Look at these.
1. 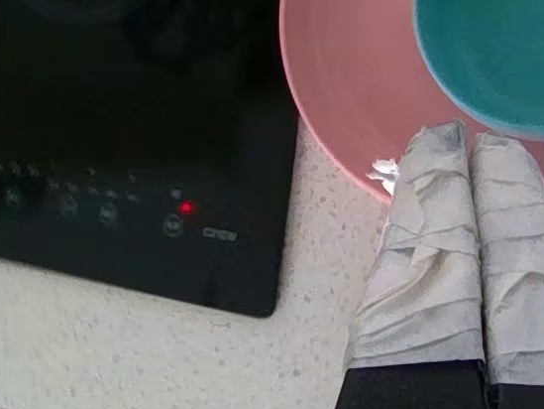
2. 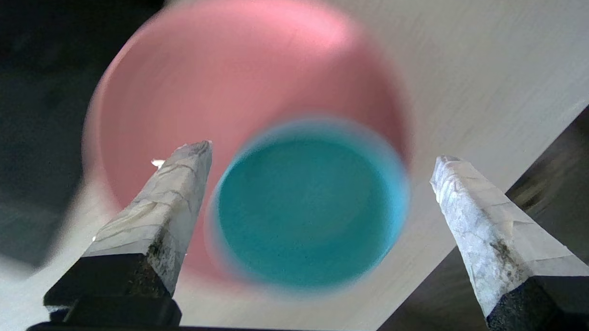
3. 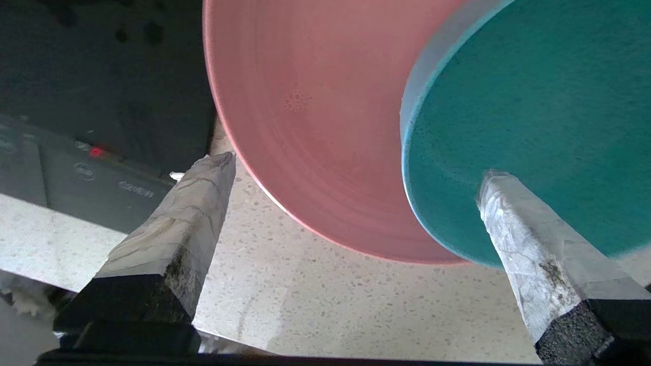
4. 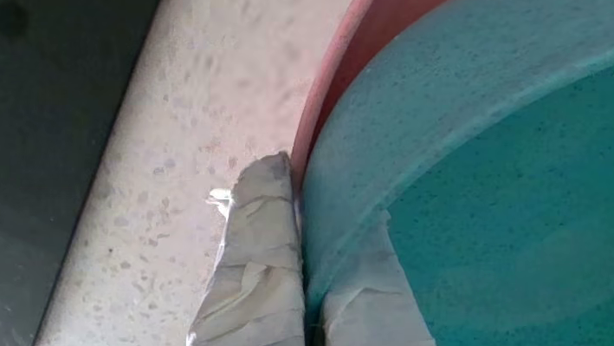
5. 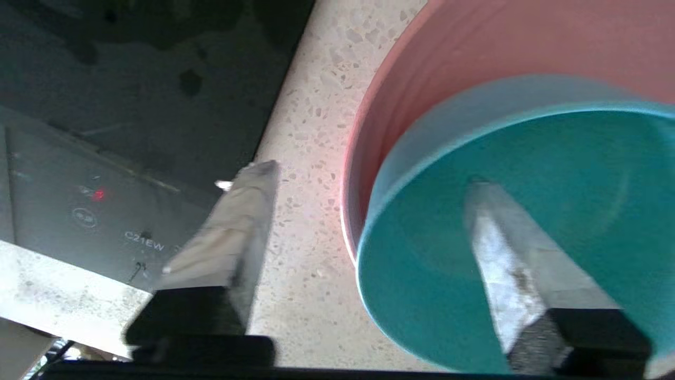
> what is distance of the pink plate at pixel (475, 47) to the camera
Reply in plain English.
Looking through the camera, the pink plate at pixel (475, 47) is about 12.3 cm away.
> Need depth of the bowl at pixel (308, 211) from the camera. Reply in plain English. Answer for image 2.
The z-distance from the camera to the bowl at pixel (308, 211) is 23.5 cm.
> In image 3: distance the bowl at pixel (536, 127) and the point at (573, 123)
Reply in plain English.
Measured in 3D, the distance from the bowl at pixel (536, 127) to the point at (573, 123) is 1.6 cm.
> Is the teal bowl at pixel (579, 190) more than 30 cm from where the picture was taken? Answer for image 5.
No
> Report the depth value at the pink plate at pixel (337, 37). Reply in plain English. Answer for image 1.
Looking through the camera, the pink plate at pixel (337, 37) is about 34.1 cm away.
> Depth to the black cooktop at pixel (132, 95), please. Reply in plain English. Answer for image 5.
From the lens, the black cooktop at pixel (132, 95) is about 14.0 cm away.
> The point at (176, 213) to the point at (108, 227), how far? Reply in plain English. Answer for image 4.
Going straight from the point at (176, 213) to the point at (108, 227) covers 2.4 cm.
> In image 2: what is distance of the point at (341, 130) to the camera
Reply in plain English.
The point at (341, 130) has a depth from the camera of 21.9 cm.
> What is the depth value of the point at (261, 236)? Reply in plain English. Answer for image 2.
The point at (261, 236) lies at roughly 22.7 cm from the camera.
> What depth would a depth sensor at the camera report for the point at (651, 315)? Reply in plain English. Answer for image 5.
Looking through the camera, the point at (651, 315) is about 14.1 cm away.
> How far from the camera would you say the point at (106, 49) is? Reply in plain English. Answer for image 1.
The point at (106, 49) lies at roughly 41.4 cm from the camera.
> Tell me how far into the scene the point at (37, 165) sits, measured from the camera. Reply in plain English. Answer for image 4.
The z-distance from the camera to the point at (37, 165) is 16.0 cm.
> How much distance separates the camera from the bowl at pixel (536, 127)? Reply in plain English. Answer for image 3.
The distance between the lens and the bowl at pixel (536, 127) is 15.8 cm.
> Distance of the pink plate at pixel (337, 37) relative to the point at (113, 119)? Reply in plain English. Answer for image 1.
The pink plate at pixel (337, 37) lies at a distance from the point at (113, 119) of about 15.3 cm.
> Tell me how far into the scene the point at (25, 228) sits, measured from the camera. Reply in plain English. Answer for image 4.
The point at (25, 228) has a depth from the camera of 17.1 cm.
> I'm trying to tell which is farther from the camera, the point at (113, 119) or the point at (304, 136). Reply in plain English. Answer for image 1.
Between the point at (113, 119) and the point at (304, 136), the more distant from the lens is the point at (113, 119).
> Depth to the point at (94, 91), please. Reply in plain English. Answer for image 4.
From the lens, the point at (94, 91) is about 15.0 cm away.
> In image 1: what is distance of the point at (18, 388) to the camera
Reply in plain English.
The depth at the point at (18, 388) is 47.3 cm.
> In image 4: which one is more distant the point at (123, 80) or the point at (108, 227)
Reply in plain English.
Between the point at (123, 80) and the point at (108, 227), the greater distance from the camera belongs to the point at (108, 227).
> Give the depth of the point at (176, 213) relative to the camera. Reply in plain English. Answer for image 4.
The point at (176, 213) is at a depth of 17.5 cm.
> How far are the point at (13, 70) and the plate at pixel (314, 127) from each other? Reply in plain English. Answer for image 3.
The actual distance between the point at (13, 70) and the plate at pixel (314, 127) is close to 15.5 cm.
